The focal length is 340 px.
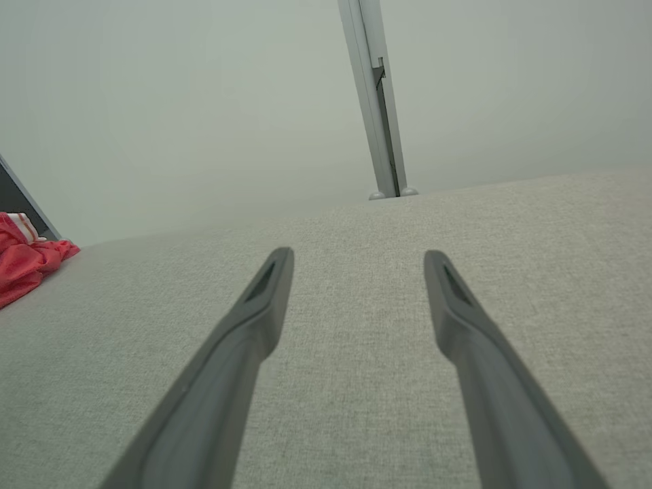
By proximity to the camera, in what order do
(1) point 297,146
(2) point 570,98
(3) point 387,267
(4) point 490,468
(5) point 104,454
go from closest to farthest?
1. (4) point 490,468
2. (5) point 104,454
3. (3) point 387,267
4. (2) point 570,98
5. (1) point 297,146

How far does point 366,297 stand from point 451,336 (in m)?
0.18

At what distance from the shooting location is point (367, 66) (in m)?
0.60

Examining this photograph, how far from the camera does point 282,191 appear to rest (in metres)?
0.79

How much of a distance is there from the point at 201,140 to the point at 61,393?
0.61 metres

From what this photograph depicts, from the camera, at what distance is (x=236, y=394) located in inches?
2.69

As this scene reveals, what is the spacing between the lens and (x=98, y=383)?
269 mm

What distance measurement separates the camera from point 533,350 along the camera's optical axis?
182 mm

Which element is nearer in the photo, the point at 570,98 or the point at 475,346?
the point at 475,346

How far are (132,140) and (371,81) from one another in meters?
0.57

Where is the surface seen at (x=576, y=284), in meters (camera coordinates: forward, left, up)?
(0.211, -0.173, -0.028)

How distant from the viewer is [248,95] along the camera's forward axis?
0.68 meters

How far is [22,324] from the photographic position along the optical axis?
393 millimetres

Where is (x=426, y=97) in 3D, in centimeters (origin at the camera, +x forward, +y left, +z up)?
(59.6, -18.7, 27.4)

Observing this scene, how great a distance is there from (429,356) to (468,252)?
11.1 centimetres

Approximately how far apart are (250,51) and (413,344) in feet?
2.08

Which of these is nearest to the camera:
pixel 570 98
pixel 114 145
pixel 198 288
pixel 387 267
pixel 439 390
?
pixel 439 390

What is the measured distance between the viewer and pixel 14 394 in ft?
0.95

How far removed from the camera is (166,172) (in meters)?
0.84

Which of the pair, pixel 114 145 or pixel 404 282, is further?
pixel 114 145

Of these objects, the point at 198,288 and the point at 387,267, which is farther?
the point at 198,288

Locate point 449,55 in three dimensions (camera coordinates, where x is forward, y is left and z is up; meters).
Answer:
(0.548, -0.214, 0.330)

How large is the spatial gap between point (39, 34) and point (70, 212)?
460mm
